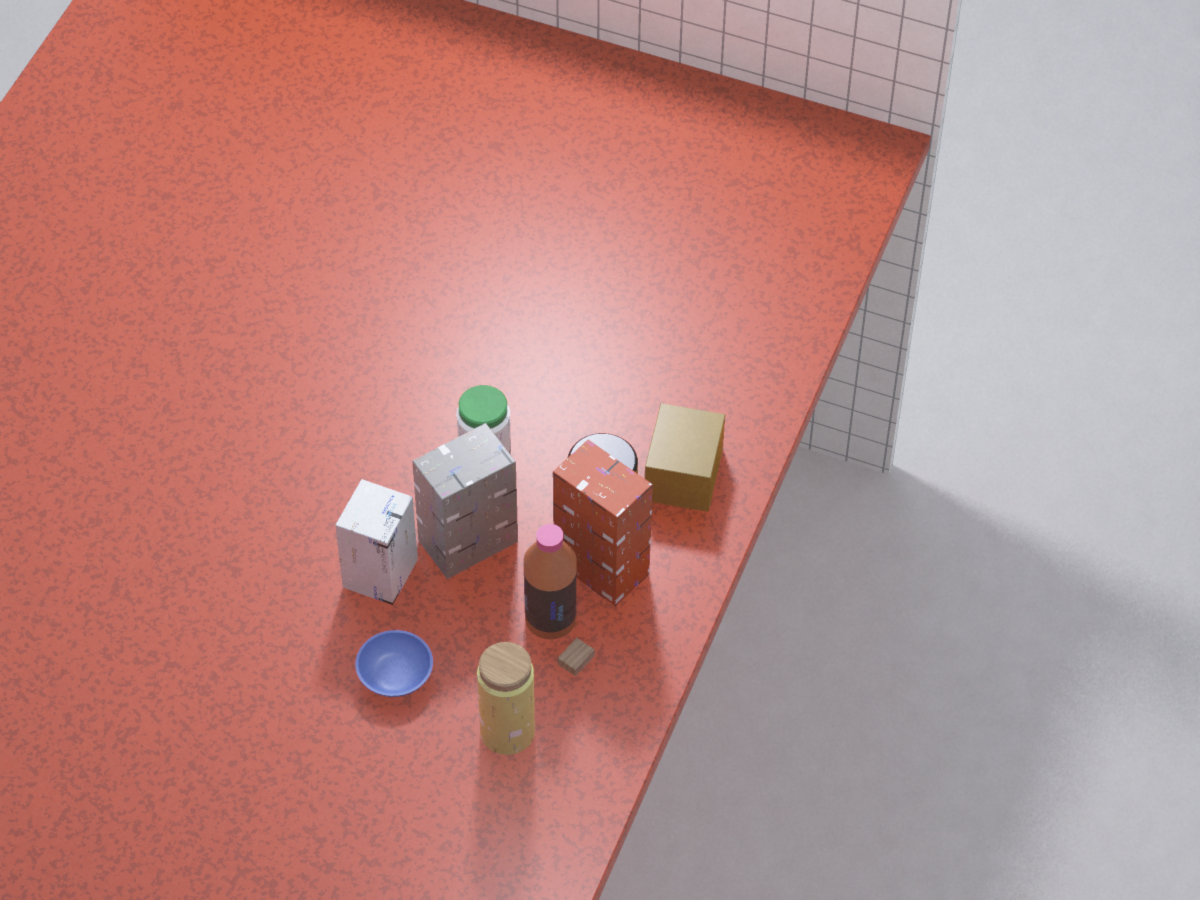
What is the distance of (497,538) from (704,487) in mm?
251

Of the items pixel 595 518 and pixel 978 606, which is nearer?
pixel 595 518

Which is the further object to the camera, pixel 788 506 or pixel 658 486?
pixel 788 506

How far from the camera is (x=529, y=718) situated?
10.576 ft

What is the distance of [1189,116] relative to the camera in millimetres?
4880

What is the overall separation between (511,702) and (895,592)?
1259 mm

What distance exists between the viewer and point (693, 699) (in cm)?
419.7

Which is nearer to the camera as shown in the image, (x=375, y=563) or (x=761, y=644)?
(x=375, y=563)

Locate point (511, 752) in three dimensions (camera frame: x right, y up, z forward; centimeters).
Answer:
(-9.9, -33.9, 325.7)

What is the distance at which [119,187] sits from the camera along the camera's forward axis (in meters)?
3.765

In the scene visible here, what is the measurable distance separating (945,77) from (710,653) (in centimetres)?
96.9

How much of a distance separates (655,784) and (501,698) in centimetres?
98.9

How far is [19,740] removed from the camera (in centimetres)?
327.5

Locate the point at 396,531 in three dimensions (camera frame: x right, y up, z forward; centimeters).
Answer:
(-23.1, -9.3, 330.2)

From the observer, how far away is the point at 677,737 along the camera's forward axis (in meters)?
4.160

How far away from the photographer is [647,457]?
3427 mm

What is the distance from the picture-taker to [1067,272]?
15.344 feet

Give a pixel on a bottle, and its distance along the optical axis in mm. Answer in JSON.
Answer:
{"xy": [550, 584], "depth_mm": 3267}
